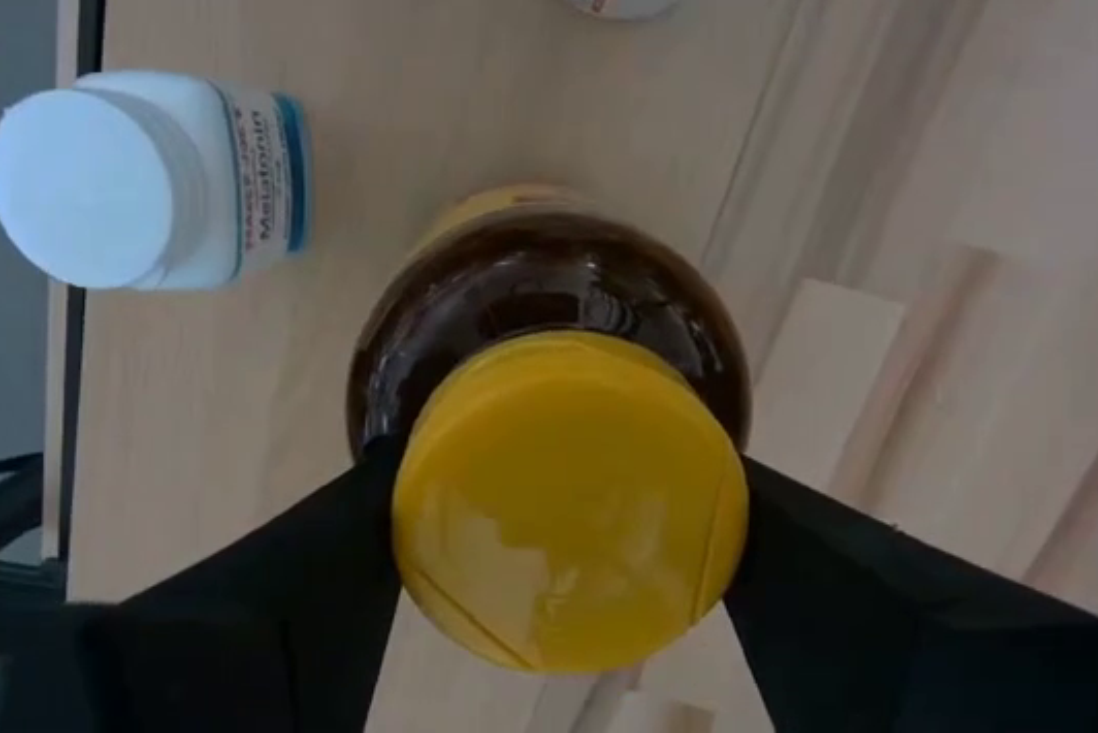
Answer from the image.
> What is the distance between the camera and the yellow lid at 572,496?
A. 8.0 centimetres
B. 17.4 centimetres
A
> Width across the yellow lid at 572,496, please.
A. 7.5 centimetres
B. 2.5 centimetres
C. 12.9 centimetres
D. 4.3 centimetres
D
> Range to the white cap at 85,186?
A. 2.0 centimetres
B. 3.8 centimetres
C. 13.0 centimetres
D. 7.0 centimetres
C
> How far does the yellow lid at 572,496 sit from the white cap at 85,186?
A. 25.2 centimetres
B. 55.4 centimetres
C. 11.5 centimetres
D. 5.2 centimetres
C
